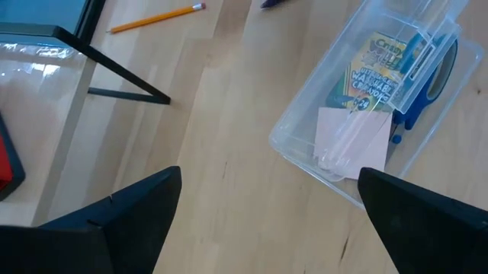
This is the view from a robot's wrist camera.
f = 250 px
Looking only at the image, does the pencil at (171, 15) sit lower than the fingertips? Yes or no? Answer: no
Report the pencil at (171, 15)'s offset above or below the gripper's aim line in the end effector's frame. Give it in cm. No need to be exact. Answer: up 11 centimeters
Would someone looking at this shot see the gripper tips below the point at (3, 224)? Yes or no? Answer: no
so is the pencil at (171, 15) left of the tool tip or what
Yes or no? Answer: yes
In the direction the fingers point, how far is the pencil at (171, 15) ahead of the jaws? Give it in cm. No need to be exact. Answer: 36 centimeters
